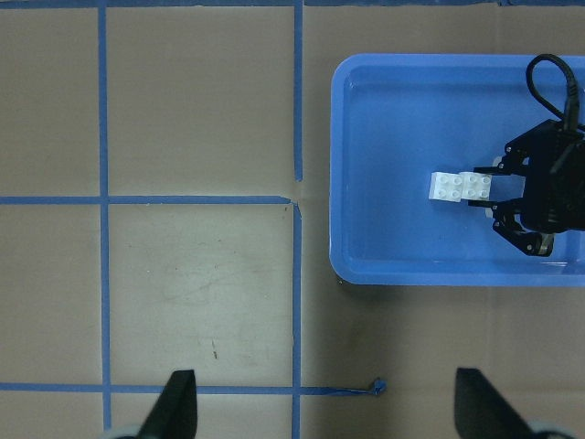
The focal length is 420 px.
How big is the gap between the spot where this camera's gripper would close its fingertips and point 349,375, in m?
0.403

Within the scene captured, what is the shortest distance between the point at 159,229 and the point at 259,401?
0.832 feet

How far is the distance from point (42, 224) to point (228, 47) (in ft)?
1.063

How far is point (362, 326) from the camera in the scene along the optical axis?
0.531 meters

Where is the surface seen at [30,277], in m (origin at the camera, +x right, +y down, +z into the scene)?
(-0.340, 0.075, 0.538)

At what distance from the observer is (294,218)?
0.527m

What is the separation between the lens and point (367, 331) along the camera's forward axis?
0.531 meters

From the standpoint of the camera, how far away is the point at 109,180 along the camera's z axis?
0.531 meters

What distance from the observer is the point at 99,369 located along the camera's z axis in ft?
1.779

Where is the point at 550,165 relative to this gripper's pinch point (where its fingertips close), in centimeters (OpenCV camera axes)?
(20.5, -10.4, 20.0)

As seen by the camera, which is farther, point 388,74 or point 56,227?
point 56,227

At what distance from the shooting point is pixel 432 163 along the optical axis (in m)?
0.519

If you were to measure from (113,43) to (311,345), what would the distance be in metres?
0.449

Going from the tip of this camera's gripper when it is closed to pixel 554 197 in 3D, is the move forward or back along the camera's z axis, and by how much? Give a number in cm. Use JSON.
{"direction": "forward", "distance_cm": 19.5}

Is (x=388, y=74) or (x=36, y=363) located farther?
(x=36, y=363)

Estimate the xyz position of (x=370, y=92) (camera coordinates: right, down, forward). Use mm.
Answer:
(90, -154, 516)

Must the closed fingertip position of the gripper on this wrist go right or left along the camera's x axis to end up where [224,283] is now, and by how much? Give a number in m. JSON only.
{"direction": "left", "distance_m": 0.103}

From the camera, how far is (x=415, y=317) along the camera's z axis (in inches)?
20.82

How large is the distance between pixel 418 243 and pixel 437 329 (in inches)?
4.36

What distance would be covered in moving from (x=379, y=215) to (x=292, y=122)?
0.517 ft

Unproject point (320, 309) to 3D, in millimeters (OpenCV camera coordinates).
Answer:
(30, 114, 532)

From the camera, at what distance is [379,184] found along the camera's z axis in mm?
522

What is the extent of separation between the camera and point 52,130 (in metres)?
0.529

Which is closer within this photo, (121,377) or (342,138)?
(342,138)

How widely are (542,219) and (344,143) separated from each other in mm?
237
